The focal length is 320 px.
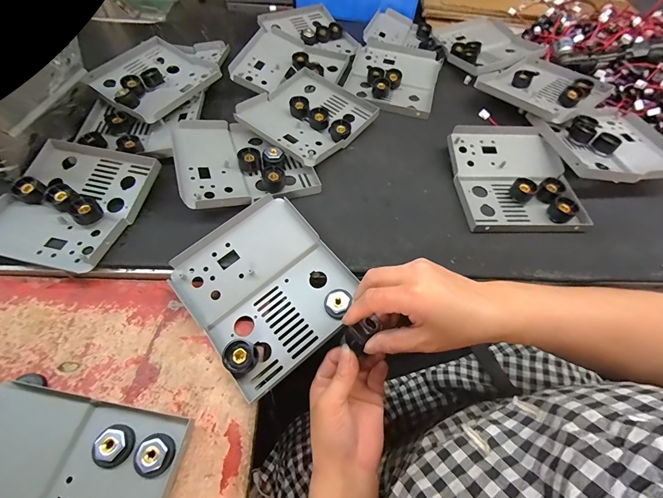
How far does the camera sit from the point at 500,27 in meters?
0.694

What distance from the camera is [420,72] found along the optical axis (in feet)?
1.971

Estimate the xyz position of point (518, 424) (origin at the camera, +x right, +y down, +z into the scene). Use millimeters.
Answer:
(132, 124, 226)

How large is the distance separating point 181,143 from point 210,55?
0.993 feet

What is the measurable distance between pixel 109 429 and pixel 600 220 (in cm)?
59.4

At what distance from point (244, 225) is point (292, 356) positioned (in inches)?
6.20

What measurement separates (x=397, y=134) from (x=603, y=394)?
1.392 ft

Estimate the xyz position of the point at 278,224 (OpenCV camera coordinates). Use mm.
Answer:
(-62, -29, 375)

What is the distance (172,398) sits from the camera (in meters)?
0.302

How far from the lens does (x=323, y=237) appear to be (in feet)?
1.269

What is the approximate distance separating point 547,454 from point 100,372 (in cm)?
37.5

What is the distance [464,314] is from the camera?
0.236 m

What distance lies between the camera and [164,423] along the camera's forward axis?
0.276 metres

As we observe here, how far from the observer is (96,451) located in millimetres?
260

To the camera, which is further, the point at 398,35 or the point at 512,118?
the point at 398,35

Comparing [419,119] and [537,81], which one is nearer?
[419,119]

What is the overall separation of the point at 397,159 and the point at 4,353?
51.6 cm

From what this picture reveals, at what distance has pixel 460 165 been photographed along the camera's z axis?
45.9cm

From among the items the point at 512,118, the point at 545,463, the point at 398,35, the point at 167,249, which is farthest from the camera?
the point at 398,35

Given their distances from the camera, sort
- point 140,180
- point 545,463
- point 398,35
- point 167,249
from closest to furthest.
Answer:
point 545,463 → point 167,249 → point 140,180 → point 398,35

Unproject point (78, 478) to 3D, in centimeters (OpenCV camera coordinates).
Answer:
(-20.3, 18.4, 25.6)

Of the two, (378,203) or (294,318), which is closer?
(294,318)

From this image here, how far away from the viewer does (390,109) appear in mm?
540
